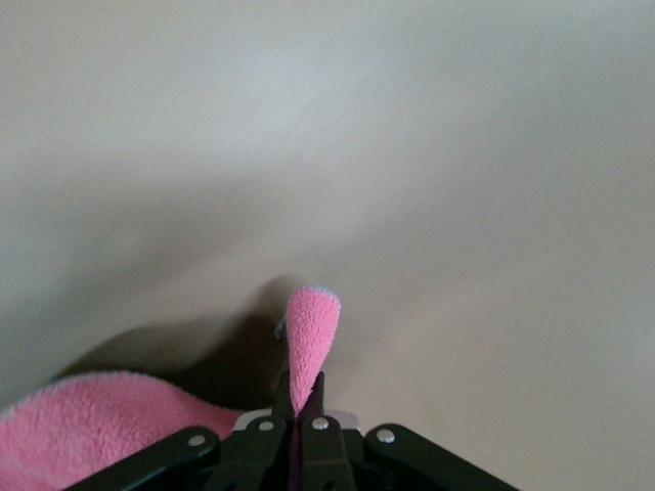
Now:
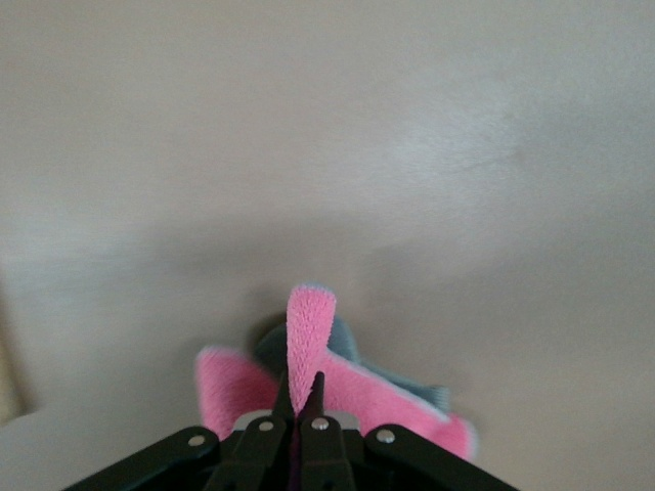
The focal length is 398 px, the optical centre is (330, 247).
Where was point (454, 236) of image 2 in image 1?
[18, 316]
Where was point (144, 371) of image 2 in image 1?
out of view
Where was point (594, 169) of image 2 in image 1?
[199, 200]
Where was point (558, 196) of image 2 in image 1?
[158, 241]
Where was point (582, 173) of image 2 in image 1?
[185, 207]
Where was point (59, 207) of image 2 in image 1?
out of view
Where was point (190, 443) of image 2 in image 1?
on the gripper
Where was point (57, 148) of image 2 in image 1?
out of view
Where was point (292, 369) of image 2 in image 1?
moved
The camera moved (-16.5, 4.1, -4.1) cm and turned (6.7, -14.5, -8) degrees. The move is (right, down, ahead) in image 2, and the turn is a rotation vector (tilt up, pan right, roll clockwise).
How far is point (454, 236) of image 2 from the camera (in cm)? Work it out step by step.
Same point in image 1: (18, 316)
Lens distortion: small
Corrected for the turn = (18, 316) rotated by (-6.7, 14.5, 8) degrees = (144, 319)
Disparity in x = 144 - 454 = -310 px
Pixels from centre = 144 - 330 = -186 px
Depth = (focal length · move right - pixels from centre · move ahead) / disparity = (398 · (-16.5) - (-186) · (-4.1)) / (-310) = (-6567 - 762.6) / (-310) = -7329.6 / (-310) = 23.6 cm
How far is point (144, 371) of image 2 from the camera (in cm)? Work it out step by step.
Same point in image 1: out of view, so can't triangulate
Depth ≈ 23.9 cm
